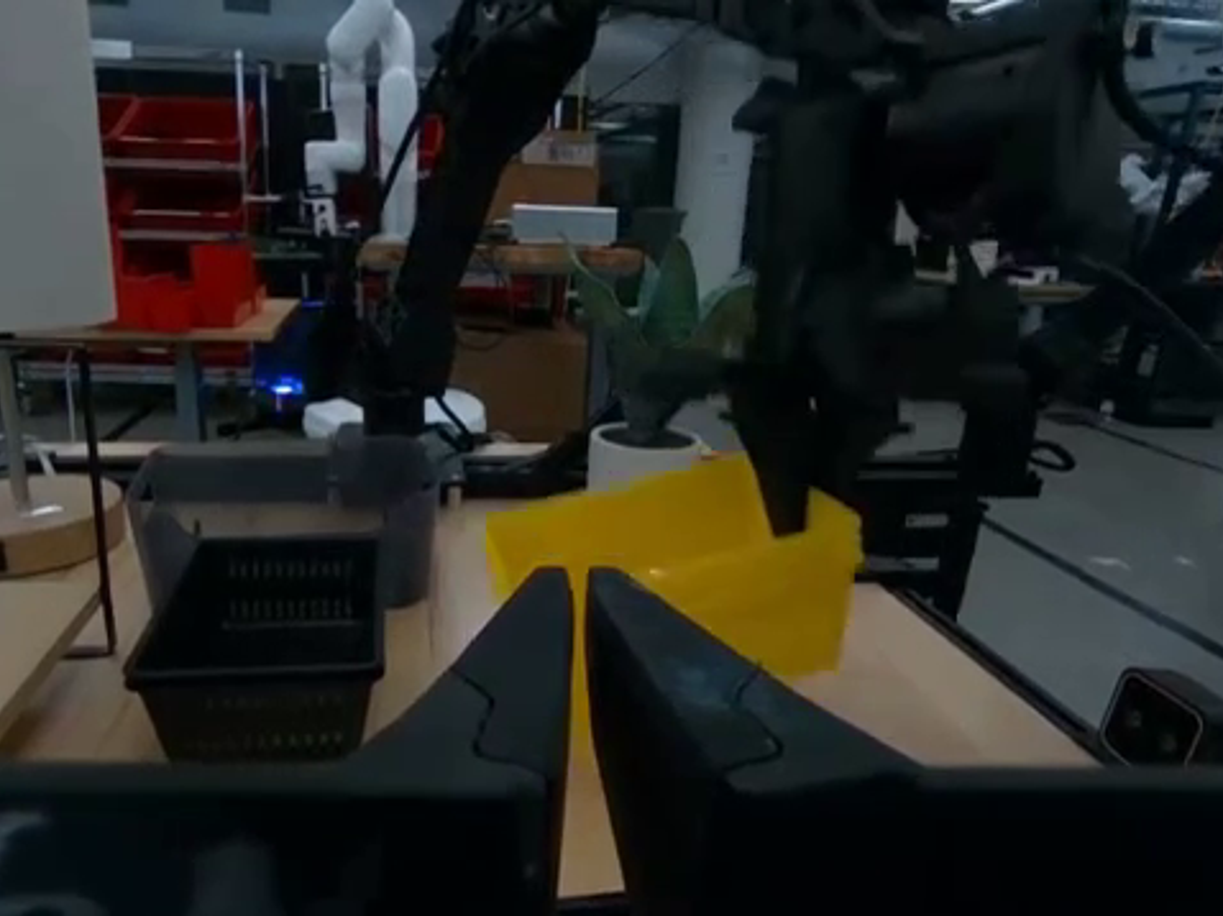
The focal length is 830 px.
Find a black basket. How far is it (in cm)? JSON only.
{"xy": [259, 681], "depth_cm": 37.1}
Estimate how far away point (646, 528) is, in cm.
47.2
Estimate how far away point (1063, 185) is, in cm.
28.7
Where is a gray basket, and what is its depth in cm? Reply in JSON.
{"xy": [344, 487], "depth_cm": 71.1}
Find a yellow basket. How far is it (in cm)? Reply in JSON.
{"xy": [674, 528], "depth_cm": 46.9}
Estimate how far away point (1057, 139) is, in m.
0.280
